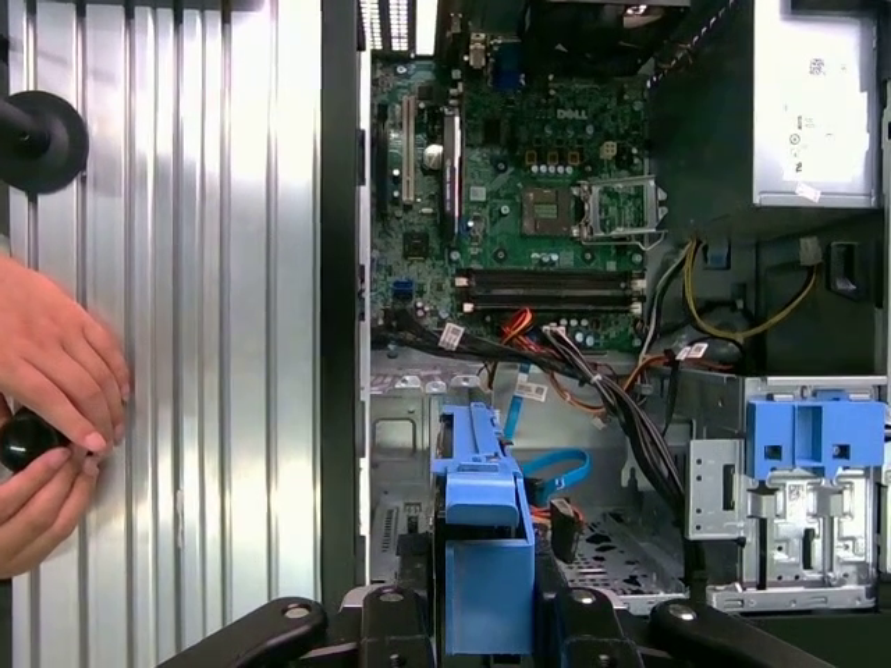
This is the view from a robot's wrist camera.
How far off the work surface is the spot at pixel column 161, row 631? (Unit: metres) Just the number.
0.000
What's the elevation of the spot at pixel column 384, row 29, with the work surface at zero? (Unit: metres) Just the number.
0.058
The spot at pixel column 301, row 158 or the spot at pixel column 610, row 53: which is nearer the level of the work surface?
spot at pixel column 301, row 158
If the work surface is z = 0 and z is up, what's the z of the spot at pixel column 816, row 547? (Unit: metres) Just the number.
0.155
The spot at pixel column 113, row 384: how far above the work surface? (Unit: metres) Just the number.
0.023
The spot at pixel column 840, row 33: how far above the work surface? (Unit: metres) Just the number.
0.146
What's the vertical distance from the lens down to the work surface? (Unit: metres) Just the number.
0.478
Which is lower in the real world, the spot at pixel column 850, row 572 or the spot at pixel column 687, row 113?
spot at pixel column 687, row 113
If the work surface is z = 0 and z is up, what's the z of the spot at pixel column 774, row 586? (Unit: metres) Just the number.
0.155
